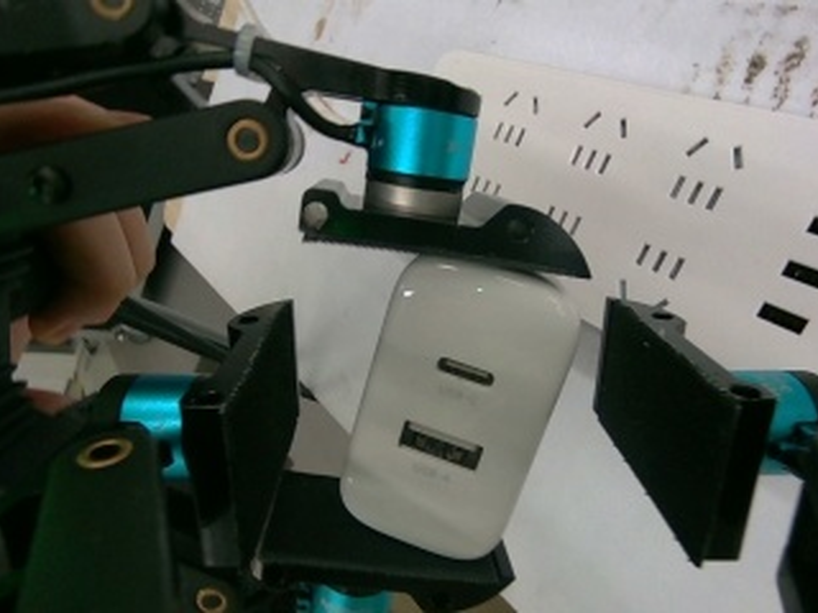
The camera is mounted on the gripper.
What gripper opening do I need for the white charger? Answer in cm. 2.3
